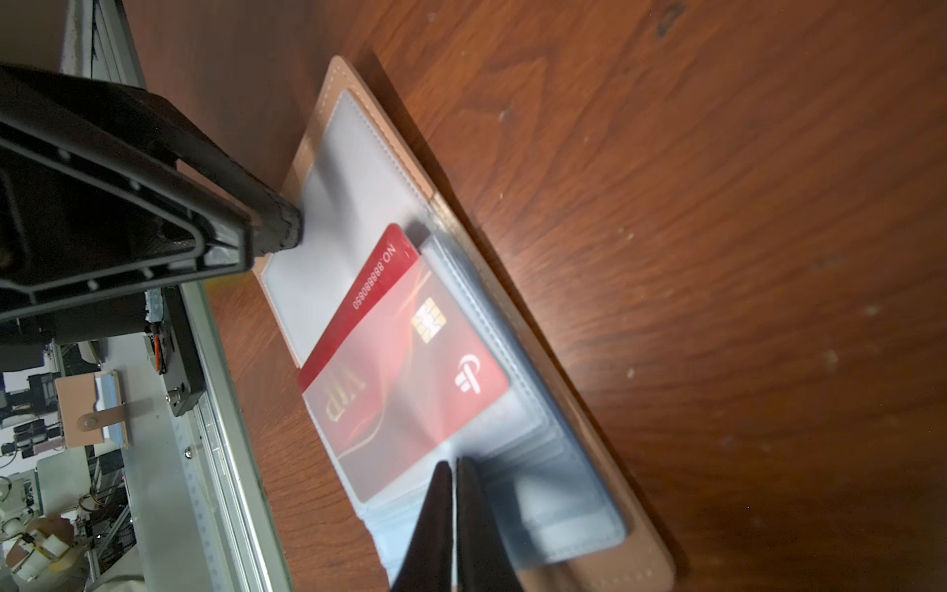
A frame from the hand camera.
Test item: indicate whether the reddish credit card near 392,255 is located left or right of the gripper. left
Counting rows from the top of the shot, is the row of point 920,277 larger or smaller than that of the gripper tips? smaller
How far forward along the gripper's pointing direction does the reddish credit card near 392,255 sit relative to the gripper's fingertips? 32 millimeters
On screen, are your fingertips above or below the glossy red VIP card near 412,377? below
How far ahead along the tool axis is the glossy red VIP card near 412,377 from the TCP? 19 millimeters
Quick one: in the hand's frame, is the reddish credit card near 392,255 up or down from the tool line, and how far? up: 52 millimeters
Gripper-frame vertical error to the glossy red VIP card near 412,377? up: 20 millimeters
